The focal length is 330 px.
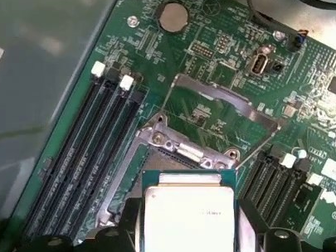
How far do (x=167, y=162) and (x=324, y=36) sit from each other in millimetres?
147

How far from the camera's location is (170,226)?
14.0 centimetres

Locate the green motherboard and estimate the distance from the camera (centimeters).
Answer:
(232, 61), 22.4 centimeters

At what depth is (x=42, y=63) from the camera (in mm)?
164

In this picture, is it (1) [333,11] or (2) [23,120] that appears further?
(1) [333,11]

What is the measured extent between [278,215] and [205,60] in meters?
0.12

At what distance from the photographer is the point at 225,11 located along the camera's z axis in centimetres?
22.3

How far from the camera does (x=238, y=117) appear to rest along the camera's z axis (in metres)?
0.23

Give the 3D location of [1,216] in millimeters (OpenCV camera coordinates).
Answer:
(-115, 62, 226)

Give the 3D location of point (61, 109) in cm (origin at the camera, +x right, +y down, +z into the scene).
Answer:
(-7.4, -1.1, 22.7)

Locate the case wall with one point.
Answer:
(8, 69)

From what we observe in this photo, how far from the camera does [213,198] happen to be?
0.461 feet

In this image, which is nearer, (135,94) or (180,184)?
(180,184)

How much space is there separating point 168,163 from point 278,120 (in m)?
0.08

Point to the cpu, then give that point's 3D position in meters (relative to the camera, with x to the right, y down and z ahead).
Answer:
(188, 222), at (0.009, 0.040, 0.140)

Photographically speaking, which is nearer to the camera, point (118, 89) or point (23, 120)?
point (23, 120)

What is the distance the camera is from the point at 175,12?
218mm

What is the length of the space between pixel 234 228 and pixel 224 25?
14.1 centimetres

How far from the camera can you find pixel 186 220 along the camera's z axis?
0.458ft

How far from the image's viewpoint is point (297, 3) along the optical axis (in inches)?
9.24

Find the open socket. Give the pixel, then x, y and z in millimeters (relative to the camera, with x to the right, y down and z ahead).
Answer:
(186,153), at (13, 18, 219)
